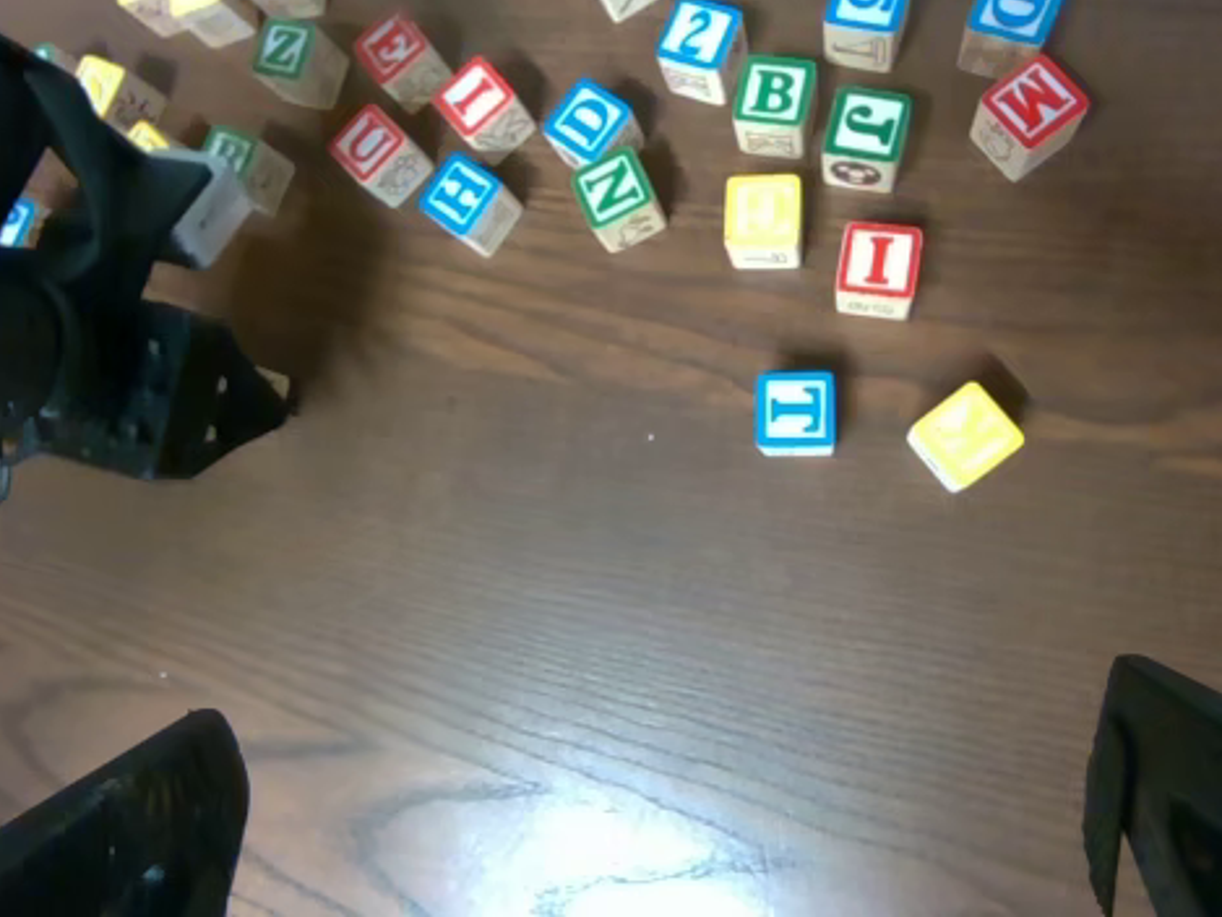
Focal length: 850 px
### What width must the gripper clear to close on the yellow block seen at (965, 436), in cm? Just the number.
3.4

### So how far is the pale block seen at (853, 29) from the yellow block seen at (965, 436), in cm? Just the number.
17.4

